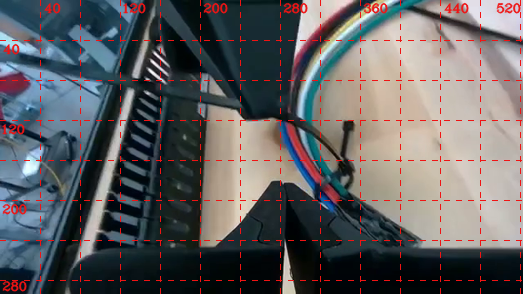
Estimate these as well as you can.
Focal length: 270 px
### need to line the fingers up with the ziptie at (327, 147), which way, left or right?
Right.

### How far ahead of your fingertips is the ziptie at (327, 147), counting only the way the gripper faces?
About 2.3 in.

